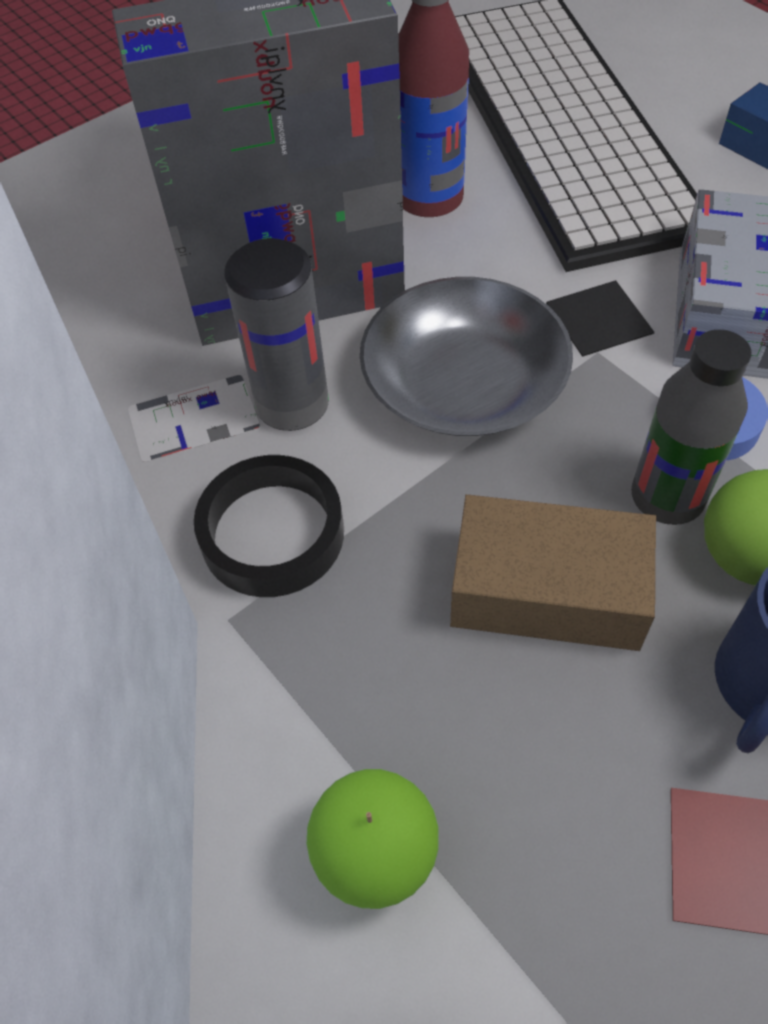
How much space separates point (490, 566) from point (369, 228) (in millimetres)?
270

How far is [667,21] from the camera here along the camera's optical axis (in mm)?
939

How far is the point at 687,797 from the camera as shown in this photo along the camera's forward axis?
0.52 m

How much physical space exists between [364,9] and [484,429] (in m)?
0.27

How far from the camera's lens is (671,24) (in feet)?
3.07

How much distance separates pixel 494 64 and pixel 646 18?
184 mm

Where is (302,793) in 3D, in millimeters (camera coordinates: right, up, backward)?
(-46, -158, -534)

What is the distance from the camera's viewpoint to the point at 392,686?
0.57 meters

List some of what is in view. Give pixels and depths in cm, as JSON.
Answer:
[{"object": "card", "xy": [192, 418], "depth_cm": 68.5}, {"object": "keyboard", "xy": [573, 137], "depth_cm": 81.8}]

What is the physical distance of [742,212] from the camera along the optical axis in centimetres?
68.9

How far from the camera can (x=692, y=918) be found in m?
0.49

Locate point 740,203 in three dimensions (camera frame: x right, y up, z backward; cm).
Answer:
(26.0, 22.5, -69.4)

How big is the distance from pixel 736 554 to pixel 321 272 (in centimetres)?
34.9

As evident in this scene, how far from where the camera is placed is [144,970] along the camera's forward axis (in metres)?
0.40

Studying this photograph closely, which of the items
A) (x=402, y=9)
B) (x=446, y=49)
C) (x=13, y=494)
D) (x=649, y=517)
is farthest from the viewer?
(x=402, y=9)

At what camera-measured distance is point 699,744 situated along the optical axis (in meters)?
0.54

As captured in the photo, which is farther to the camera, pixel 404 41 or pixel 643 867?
pixel 404 41

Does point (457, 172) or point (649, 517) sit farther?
point (457, 172)
